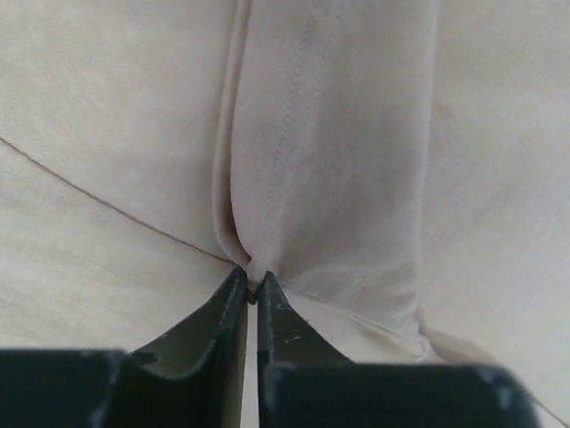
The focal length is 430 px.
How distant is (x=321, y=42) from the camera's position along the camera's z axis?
0.126 metres

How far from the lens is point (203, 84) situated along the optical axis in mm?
125

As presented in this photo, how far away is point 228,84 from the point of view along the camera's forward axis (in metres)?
0.126

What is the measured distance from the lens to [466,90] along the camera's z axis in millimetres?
143

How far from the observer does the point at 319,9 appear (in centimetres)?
12.1

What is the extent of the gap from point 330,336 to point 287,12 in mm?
126

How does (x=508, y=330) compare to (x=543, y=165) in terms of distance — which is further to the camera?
(x=508, y=330)

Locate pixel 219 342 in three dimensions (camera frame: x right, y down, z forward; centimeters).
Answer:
(-1.3, 2.5, 8.3)

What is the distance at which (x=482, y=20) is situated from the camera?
0.436 feet

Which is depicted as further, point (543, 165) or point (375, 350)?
point (375, 350)

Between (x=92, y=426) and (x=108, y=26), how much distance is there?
10.9 centimetres

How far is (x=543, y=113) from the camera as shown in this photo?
0.503 feet

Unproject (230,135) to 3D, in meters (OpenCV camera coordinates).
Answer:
(-0.017, -0.024, 0.132)

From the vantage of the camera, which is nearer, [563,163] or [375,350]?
[563,163]

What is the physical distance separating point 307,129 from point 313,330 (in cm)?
6.9

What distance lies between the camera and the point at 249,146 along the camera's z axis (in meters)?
0.134
